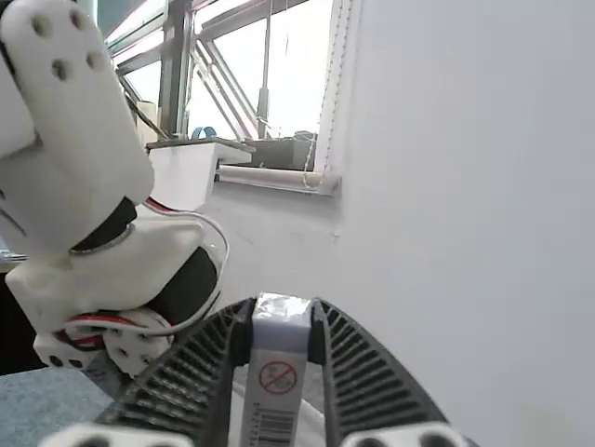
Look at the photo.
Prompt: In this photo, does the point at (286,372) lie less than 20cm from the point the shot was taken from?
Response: yep

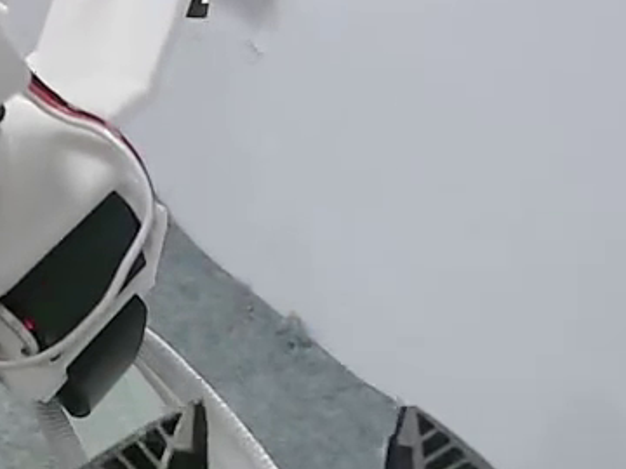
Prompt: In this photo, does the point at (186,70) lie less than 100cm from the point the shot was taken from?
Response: yep

